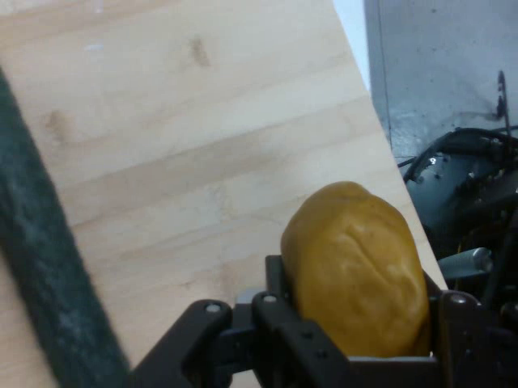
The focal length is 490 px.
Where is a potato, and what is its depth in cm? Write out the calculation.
Pixel: (355, 267)
Edge pixels: (292, 290), (419, 259)
Size in pixels = sqrt((419 - 292)^2 + (290 - 259)^2) = 131 px
Actual size: about 3.9 cm
Depth = focal length * actual size / size in pixels = 490 * 3.9 / 131 = 14.6 cm
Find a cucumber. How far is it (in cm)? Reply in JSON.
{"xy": [44, 267], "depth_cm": 24.4}
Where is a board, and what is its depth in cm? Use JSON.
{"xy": [202, 162], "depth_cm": 28.7}
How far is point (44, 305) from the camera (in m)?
0.243
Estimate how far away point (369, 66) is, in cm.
98.1
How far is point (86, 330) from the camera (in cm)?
24.4
